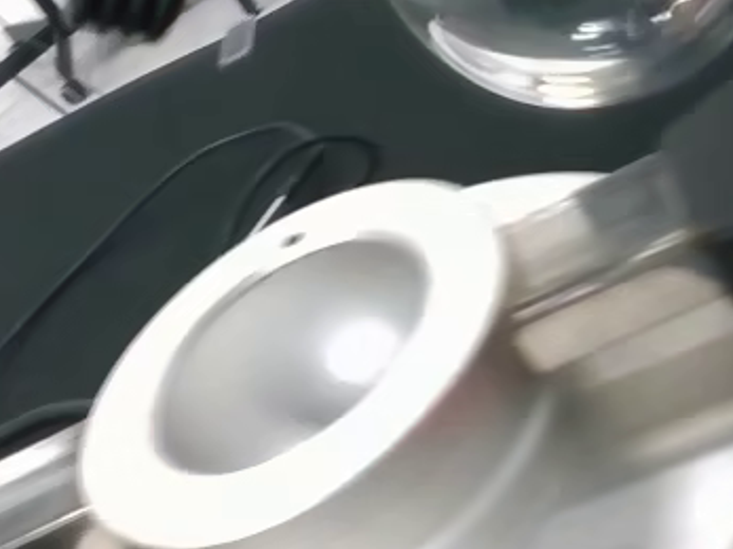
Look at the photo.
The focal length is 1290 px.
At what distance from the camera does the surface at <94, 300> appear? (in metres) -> That's 0.555 metres.
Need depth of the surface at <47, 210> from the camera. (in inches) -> It's about 26.1 inches away.
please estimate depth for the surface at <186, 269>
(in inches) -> Approximately 20.9 inches.
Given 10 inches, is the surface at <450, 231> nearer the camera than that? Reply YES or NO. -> YES
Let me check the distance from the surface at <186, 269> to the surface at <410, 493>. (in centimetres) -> About 36.5 centimetres, straight-line.
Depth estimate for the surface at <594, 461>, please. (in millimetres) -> About 190 millimetres.
